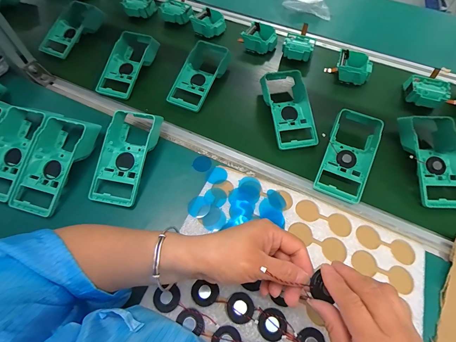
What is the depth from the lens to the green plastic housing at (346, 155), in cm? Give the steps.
Edge pixels: (363, 113), (335, 197)
Physical span across the line of sight ≈ 16.2 cm
Span in the image = sqrt((363 - 335)^2 + (197 - 113)^2) = 89 px
Focal length ≈ 260 px
Distance from the camera = focal length * physical span / span in the image = 260 * 16.2 / 89 = 47.3 cm
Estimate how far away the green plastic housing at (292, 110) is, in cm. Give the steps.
Edge pixels: (279, 71), (298, 148)
Physical span across the line of sight ≈ 16.3 cm
Span in the image = sqrt((298 - 279)^2 + (148 - 71)^2) = 79 px
Distance from the camera = focal length * physical span / span in the image = 260 * 16.3 / 79 = 53.6 cm
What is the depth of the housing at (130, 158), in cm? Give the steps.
Edge pixels: (139, 112), (113, 204)
Physical span across the line of sight ≈ 17.4 cm
Span in the image = sqrt((139 - 113)^2 + (204 - 112)^2) = 96 px
Distance from the camera = focal length * physical span / span in the image = 260 * 17.4 / 96 = 47.1 cm
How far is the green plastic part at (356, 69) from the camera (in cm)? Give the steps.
Edge pixels: (336, 67), (372, 67)
Physical span across the line of sight ≈ 8.5 cm
Span in the image = 372 - 336 = 36 px
Distance from the camera = focal length * physical span / span in the image = 260 * 8.5 / 36 = 61.4 cm
